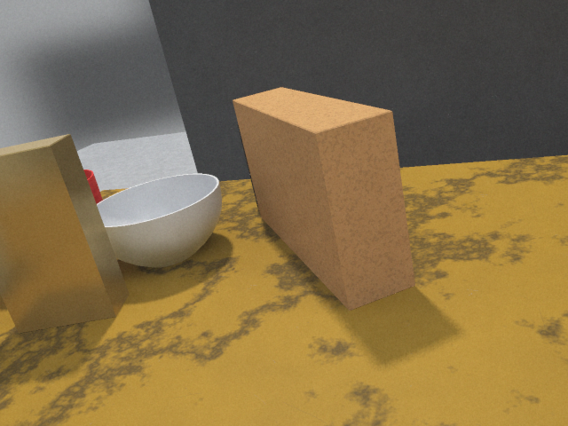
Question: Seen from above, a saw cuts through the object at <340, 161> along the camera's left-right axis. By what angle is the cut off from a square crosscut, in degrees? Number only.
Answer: 14

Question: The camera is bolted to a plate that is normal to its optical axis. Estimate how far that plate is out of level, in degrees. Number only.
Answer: 69

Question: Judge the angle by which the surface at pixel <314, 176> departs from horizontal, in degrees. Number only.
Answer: 90

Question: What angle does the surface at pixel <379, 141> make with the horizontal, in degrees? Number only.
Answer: 90

